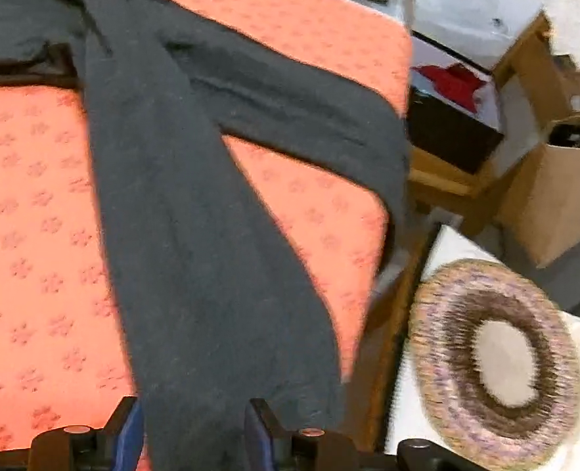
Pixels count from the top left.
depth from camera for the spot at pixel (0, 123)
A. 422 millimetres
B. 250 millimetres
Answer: B
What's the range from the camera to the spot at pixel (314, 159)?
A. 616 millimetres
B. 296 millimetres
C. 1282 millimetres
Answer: B
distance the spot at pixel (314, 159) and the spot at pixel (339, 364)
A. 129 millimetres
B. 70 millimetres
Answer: A
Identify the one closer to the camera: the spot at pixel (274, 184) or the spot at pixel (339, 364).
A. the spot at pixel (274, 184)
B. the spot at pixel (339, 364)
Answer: B
